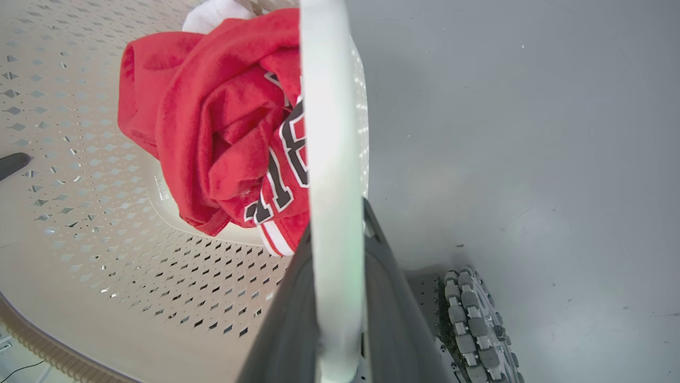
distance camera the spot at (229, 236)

~29.5 cm.

